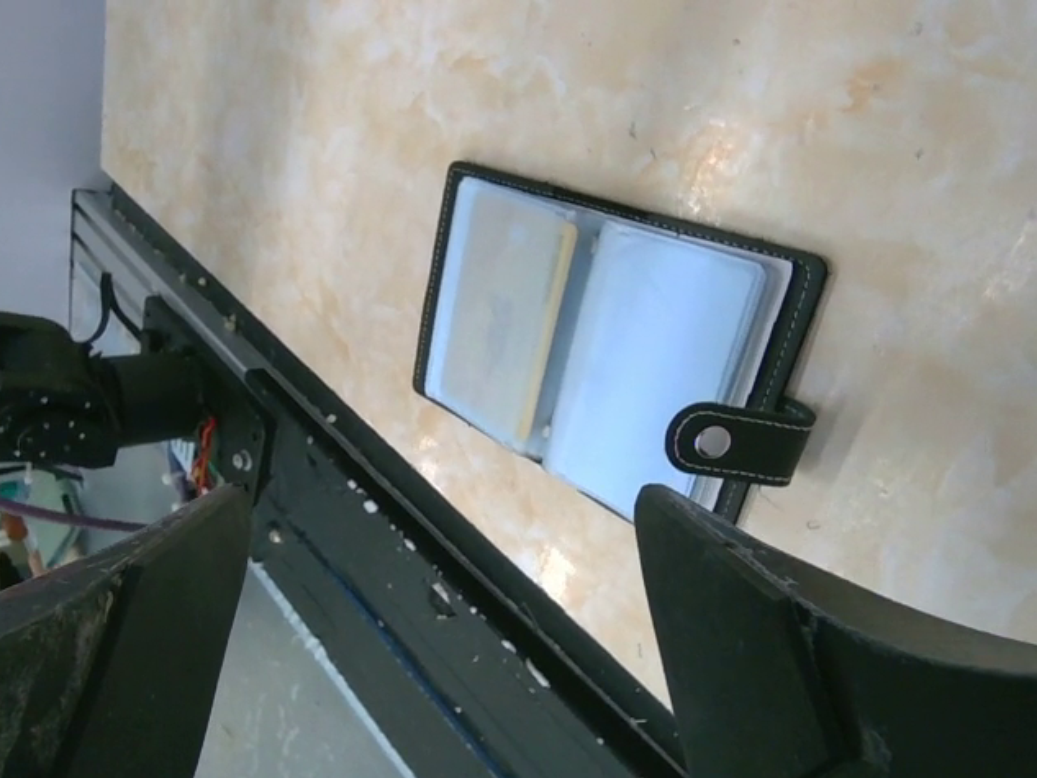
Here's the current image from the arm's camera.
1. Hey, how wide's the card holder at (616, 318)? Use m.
0.100 meters
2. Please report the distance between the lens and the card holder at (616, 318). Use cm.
24.0 centimeters
